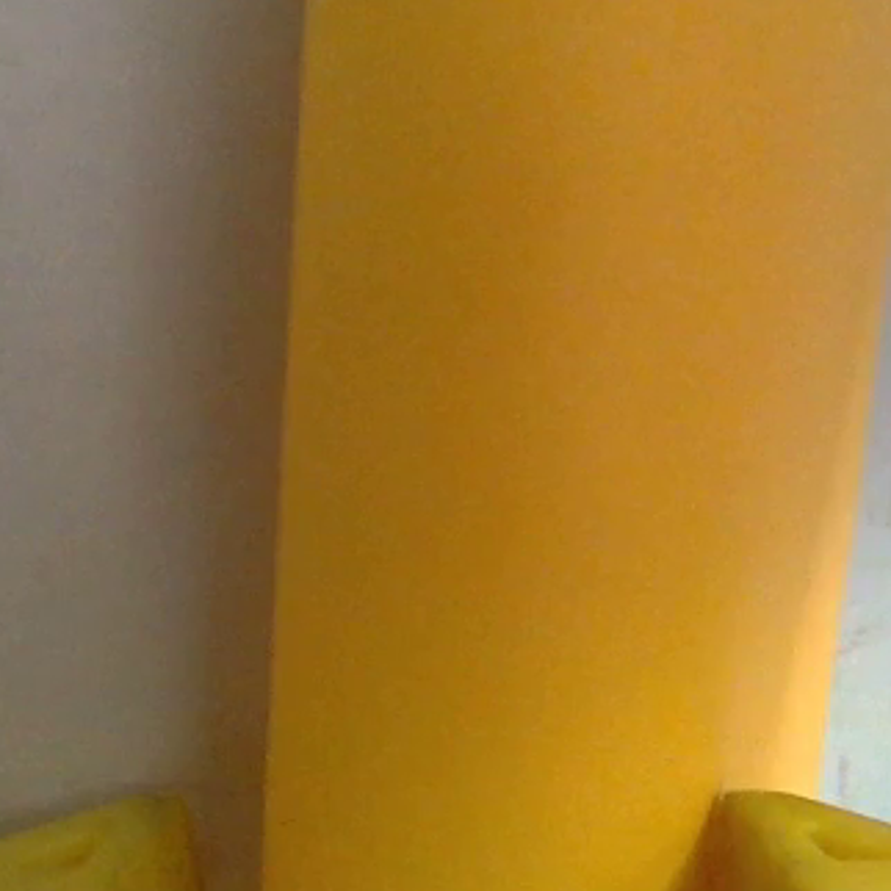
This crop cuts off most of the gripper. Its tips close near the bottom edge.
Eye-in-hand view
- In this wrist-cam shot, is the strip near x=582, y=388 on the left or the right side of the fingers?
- Right
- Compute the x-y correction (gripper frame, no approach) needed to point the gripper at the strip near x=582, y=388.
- Right: 11 mm, up: 37 mm
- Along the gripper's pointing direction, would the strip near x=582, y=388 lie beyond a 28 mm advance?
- No
